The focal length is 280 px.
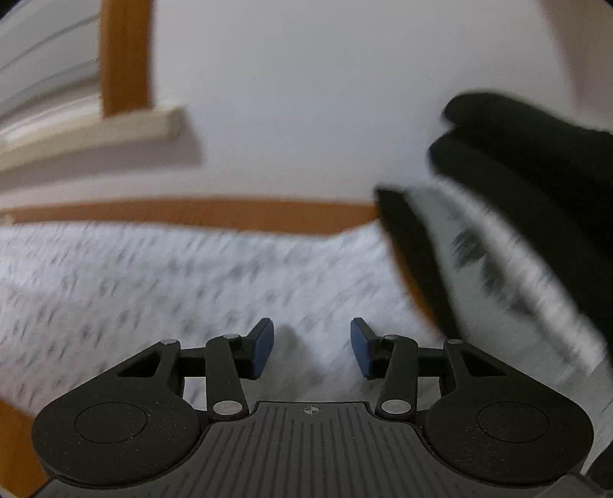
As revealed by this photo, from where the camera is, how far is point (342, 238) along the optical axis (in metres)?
0.250

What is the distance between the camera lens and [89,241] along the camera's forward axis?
219mm

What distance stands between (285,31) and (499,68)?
24.5 cm

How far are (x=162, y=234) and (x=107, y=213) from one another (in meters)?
0.119

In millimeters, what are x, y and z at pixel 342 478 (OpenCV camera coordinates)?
(5, 39, 38)

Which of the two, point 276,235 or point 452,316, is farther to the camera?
point 276,235

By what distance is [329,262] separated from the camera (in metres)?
0.222

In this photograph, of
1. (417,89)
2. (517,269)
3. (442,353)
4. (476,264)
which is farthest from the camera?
(417,89)

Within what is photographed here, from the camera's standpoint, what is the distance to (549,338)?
135mm

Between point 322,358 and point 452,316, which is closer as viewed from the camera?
point 322,358

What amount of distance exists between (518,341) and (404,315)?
85 millimetres

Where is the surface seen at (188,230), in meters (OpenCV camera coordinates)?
(-0.112, -0.019, 0.244)

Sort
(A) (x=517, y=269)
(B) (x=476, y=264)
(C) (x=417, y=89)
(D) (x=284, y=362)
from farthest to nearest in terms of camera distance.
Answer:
1. (C) (x=417, y=89)
2. (B) (x=476, y=264)
3. (A) (x=517, y=269)
4. (D) (x=284, y=362)

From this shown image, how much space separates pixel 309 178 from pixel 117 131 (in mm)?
221

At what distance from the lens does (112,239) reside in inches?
8.82

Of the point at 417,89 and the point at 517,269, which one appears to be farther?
the point at 417,89

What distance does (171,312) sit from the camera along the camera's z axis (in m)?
0.171

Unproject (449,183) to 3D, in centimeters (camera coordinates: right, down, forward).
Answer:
(15.5, -7.7, 29.3)

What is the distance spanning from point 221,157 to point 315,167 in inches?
4.15

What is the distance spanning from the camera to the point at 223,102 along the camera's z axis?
259mm

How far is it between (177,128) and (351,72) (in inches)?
7.51

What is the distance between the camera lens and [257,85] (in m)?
0.252

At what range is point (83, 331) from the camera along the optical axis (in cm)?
14.3
